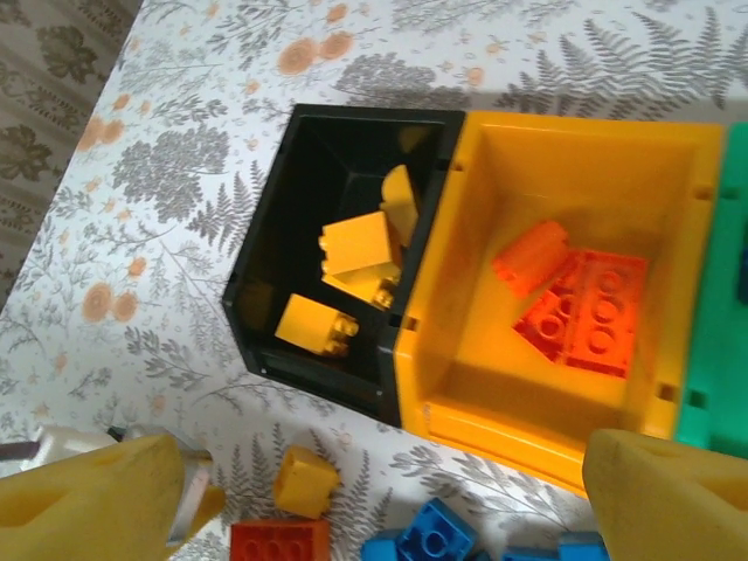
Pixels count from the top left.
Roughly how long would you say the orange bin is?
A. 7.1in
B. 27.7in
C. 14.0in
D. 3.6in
A
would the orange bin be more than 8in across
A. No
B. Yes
A
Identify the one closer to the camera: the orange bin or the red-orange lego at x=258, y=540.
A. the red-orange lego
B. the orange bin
B
